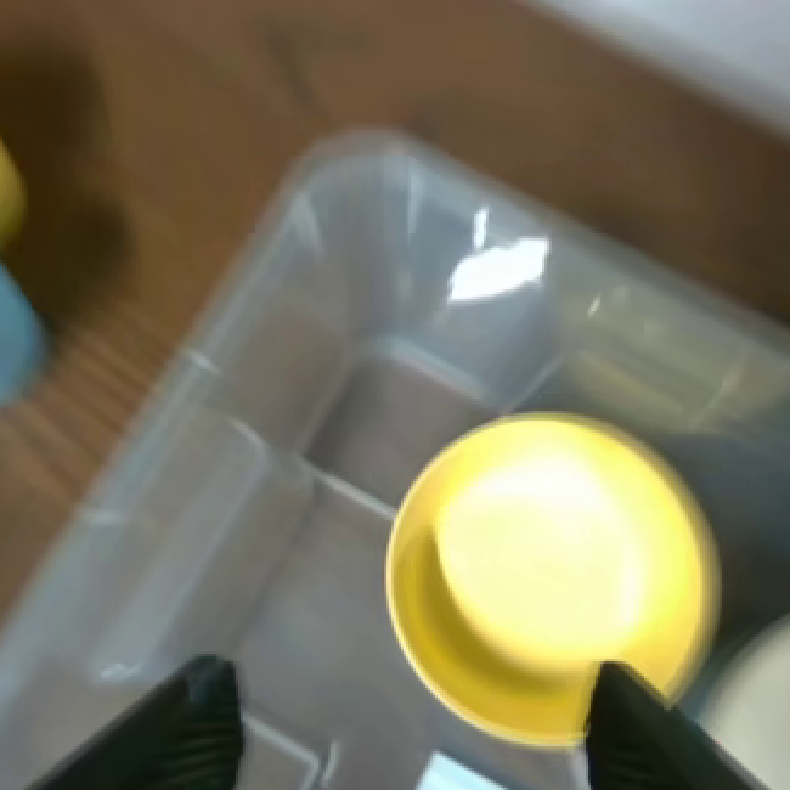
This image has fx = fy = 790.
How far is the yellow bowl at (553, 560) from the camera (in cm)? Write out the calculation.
Actual size ≈ 12.0 cm
Opposite edges: (401, 646), (696, 503)
Apparent size = √((696 − 401)² + (646 − 503)²) = 328 px
Distance = focal length × actual size / apparent size = 790 × 12.0 / 328 = 28.9 cm
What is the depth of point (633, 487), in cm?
29.9
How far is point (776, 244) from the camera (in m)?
0.383
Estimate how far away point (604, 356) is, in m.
0.266
